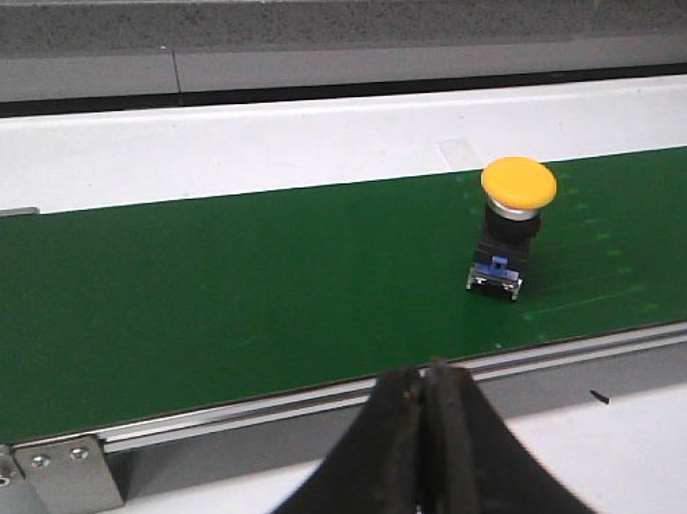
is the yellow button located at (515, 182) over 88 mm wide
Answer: No.
